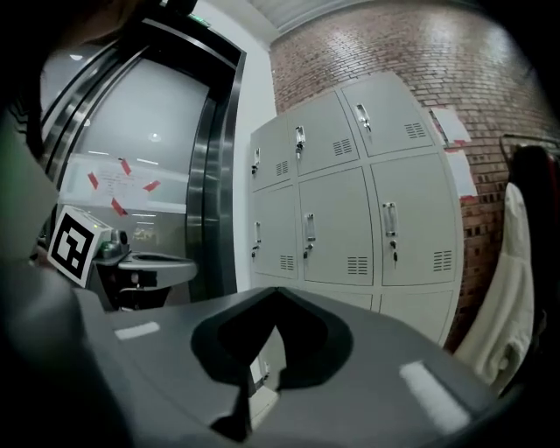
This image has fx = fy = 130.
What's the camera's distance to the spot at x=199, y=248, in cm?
Its depth is about 68.4 centimeters.
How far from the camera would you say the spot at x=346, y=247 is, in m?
Roughly 0.431 meters.
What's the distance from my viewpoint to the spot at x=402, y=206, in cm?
33.1 centimeters or so.
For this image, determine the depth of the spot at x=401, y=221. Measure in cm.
Roughly 33.2 centimeters.
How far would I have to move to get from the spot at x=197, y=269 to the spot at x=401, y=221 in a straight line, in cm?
Roughly 53.2 centimeters.
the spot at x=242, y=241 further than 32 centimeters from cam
Yes
